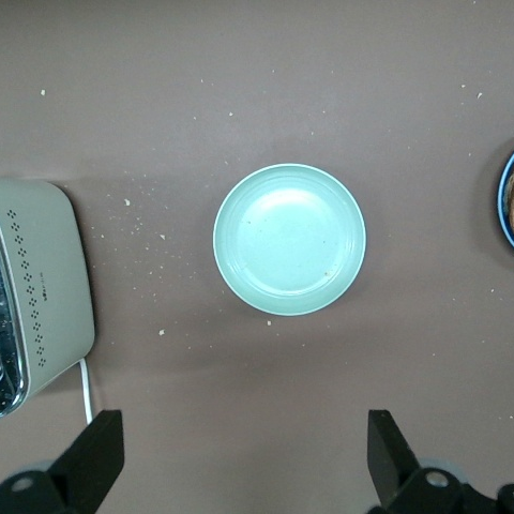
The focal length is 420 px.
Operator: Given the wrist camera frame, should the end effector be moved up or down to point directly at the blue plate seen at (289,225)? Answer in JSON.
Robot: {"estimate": "up"}
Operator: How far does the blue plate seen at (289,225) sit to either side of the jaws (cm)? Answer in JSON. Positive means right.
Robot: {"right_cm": 3.1}
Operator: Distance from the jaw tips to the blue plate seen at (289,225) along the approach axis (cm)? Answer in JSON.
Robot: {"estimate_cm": 39.4}
